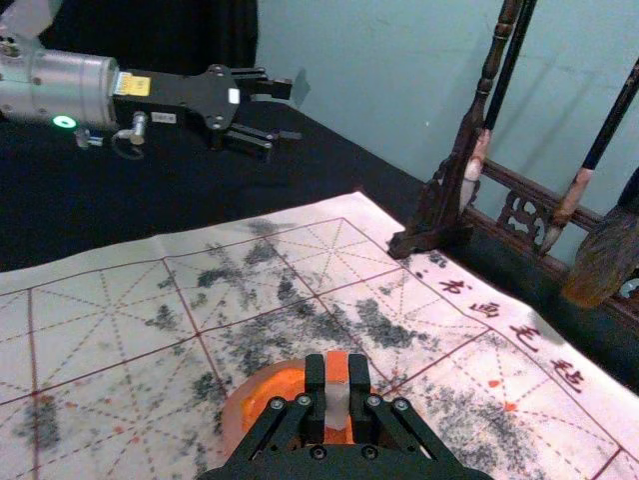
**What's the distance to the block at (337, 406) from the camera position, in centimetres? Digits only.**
14

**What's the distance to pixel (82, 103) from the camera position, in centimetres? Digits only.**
29

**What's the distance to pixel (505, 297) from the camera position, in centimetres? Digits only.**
34

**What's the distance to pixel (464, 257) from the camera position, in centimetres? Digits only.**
39

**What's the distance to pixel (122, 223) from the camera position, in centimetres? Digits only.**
39

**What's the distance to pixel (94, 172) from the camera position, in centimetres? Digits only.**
47

